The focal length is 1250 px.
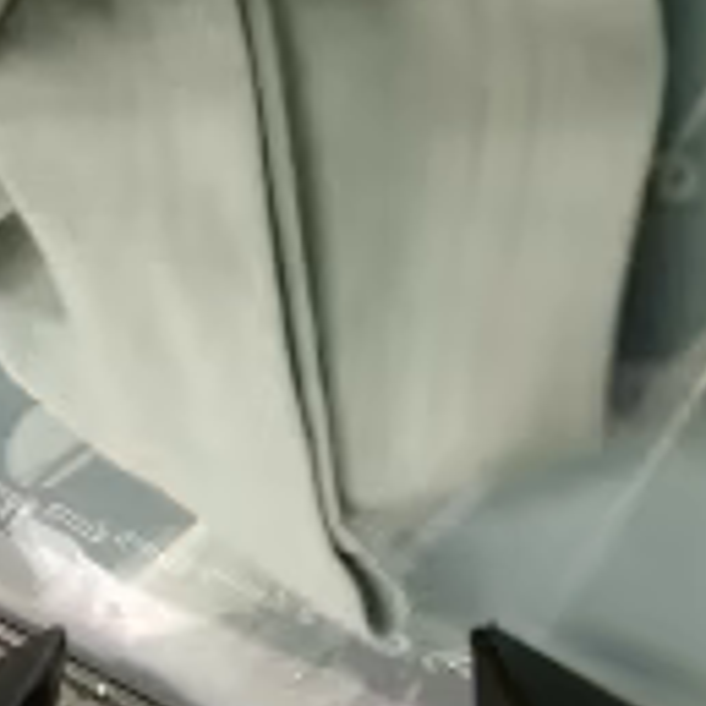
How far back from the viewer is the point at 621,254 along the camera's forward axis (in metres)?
0.149

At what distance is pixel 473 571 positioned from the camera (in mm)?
227

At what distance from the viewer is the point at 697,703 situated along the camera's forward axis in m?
0.206

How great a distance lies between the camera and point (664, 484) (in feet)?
0.584

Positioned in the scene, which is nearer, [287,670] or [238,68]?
[238,68]

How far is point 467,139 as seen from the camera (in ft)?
0.500

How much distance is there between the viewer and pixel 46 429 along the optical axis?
32.2cm

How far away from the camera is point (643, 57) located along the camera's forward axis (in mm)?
131

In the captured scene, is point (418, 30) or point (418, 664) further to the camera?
point (418, 664)

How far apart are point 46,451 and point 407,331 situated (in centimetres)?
17.8

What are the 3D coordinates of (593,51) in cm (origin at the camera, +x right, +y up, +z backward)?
(2.5, 3.1, -13.4)

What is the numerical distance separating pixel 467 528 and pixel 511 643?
0.034m

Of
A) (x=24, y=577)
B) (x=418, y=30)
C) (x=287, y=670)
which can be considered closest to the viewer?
(x=418, y=30)

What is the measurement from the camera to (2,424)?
339 mm

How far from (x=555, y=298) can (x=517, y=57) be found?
3.3cm

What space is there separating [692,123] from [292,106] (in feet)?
0.180

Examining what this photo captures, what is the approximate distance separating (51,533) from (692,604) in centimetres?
22.8

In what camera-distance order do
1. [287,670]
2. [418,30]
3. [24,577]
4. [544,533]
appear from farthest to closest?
[24,577] → [287,670] → [544,533] → [418,30]

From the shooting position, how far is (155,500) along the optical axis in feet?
0.993

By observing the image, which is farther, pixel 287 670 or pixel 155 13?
pixel 287 670

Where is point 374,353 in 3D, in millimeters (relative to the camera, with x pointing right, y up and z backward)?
(3, 0, -188)

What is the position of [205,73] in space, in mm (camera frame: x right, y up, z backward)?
(-20, 38, -174)

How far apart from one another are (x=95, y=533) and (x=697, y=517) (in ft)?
0.682
